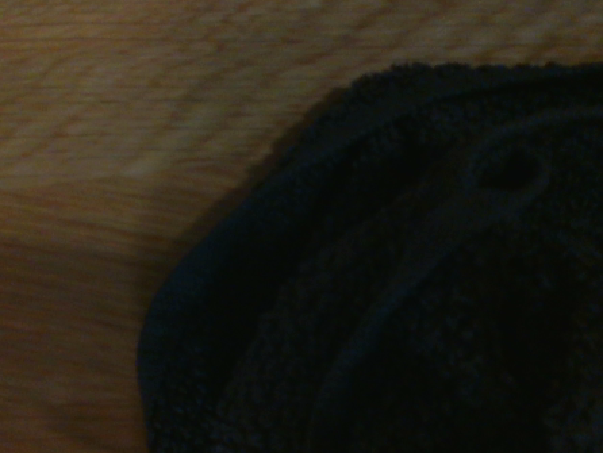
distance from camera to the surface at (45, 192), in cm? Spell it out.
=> eighteen centimetres
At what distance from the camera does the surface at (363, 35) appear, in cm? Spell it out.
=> seventeen centimetres
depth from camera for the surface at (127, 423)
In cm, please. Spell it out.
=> seventeen centimetres
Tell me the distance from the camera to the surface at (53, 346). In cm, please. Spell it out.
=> seventeen centimetres
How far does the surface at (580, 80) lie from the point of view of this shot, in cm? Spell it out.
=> sixteen centimetres
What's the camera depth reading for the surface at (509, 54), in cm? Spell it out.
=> seventeen centimetres
